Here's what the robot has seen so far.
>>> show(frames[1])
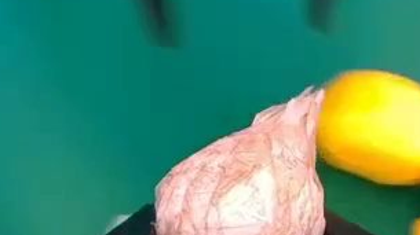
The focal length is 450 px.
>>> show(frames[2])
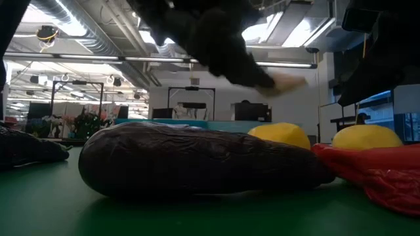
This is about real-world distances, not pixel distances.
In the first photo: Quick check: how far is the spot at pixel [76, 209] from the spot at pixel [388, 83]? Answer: About 0.167m.
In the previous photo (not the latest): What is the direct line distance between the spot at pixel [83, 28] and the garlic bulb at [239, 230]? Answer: About 0.260m.
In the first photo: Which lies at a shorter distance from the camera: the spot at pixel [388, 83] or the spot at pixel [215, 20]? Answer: The spot at pixel [388, 83].
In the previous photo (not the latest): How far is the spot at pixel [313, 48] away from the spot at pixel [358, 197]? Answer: About 0.106m.
